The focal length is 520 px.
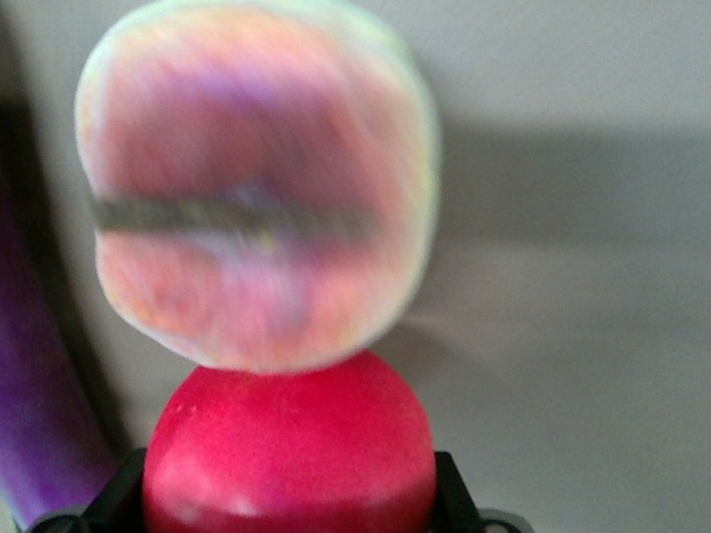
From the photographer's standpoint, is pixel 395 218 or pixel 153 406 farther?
pixel 153 406

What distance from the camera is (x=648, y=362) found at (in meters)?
0.16

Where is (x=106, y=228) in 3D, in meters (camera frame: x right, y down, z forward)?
(-0.050, -0.008, 0.102)

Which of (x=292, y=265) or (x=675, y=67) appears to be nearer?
(x=292, y=265)

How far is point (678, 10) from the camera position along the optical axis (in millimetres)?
130

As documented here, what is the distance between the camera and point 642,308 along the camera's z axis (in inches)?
6.18

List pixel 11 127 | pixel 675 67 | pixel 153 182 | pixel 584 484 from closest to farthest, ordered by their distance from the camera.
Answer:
pixel 153 182 < pixel 675 67 < pixel 11 127 < pixel 584 484

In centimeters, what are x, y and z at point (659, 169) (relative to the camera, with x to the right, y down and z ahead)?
(8.2, -2.6, 14.3)

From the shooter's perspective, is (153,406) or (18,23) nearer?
(18,23)

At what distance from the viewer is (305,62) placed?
0.297 ft

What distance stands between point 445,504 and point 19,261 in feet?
0.46

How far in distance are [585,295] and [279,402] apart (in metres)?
0.10

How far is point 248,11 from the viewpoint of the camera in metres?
0.10

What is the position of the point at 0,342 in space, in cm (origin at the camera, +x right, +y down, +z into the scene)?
(-10.8, 2.3, 15.1)

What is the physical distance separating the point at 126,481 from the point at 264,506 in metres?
0.04

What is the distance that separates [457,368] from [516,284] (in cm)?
3.4

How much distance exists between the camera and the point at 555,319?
0.16 m

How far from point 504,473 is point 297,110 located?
149mm

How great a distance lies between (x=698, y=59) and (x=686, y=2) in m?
0.01

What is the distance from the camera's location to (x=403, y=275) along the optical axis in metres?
0.10

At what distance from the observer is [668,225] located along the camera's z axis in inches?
5.82

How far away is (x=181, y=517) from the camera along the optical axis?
0.11 meters

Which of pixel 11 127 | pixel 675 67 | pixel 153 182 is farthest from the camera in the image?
pixel 11 127
